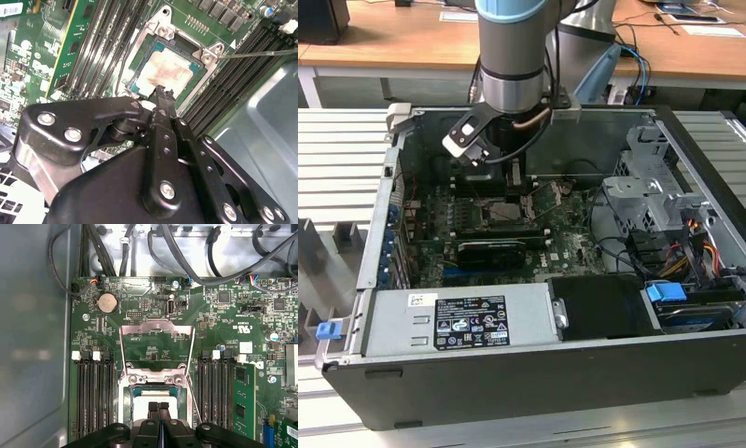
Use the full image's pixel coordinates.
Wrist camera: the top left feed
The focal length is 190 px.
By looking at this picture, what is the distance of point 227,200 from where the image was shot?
0.233 feet

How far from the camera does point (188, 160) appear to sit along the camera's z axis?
3.66 inches

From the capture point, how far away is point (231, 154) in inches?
7.24

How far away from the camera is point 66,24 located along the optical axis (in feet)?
0.500

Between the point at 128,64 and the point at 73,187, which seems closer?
the point at 73,187

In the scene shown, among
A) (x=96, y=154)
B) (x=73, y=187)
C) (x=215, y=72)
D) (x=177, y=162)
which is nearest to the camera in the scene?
(x=73, y=187)

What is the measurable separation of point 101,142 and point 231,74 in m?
0.138

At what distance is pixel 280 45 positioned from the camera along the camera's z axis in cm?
15.9

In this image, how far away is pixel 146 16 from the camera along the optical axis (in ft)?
0.486

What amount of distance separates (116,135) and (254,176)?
0.404 feet

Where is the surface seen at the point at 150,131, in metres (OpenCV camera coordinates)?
(0.001, 0.011, 0.099)

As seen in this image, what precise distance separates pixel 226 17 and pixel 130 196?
0.486 ft

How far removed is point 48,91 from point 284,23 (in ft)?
0.619

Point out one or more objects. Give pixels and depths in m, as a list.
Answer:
- thin locking lever (260,54): 0.123 m
- cpu (170,72): 0.167 m

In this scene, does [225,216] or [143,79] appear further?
[143,79]

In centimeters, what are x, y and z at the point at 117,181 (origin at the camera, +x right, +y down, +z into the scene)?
(-1.1, 2.4, 6.3)

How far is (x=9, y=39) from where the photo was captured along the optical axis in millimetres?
158

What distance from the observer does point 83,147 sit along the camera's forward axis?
2.66 inches
